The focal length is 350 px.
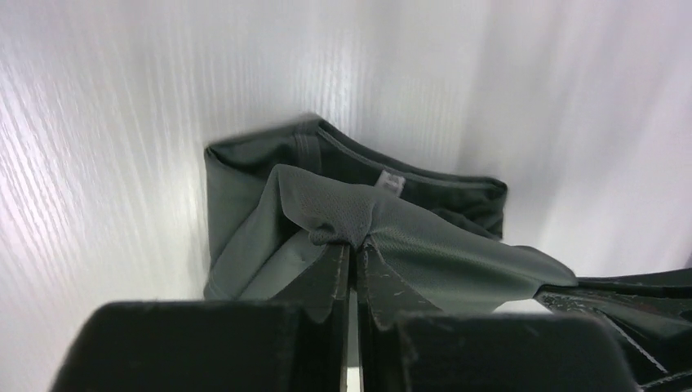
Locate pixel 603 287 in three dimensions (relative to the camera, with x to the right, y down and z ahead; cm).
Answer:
(16.7, 6.0, 23.2)

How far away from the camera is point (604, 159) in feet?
1.14

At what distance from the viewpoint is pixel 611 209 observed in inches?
15.47

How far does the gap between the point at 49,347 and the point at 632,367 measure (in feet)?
1.22

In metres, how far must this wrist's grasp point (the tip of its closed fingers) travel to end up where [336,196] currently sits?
0.02

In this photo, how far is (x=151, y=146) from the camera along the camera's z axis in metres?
0.19

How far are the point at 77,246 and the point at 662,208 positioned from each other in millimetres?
598

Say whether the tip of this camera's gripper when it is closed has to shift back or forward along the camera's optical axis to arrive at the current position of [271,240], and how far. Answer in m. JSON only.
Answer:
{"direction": "forward", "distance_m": 0.060}

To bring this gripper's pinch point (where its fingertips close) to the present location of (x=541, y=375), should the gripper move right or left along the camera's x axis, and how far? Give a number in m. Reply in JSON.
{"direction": "right", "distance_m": 0.016}

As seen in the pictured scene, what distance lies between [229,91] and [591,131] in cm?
31.4

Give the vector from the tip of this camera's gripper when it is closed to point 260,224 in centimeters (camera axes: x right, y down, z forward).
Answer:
(-5.4, -0.3, 5.9)

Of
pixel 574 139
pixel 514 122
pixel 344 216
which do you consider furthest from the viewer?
pixel 574 139

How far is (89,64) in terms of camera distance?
0.533ft

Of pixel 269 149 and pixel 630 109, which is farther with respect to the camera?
pixel 630 109

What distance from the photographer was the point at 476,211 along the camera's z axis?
29.7 cm

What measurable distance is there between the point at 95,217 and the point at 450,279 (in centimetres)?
20.2

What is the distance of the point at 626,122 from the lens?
0.34 m

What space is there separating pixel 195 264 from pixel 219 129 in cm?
9.1

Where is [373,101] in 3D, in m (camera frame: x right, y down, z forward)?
(0.014, -0.060, 0.225)

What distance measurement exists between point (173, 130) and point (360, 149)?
0.11m

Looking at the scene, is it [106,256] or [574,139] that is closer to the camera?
[106,256]

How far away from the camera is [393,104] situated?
9.12 inches

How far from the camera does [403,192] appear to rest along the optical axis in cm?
26.4

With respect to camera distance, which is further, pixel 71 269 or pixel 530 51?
pixel 530 51

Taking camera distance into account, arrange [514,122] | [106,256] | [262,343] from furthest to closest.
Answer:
[514,122] > [106,256] > [262,343]

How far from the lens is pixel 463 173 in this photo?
0.927 feet

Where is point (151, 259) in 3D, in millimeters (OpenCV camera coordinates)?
(-123, 39, 215)
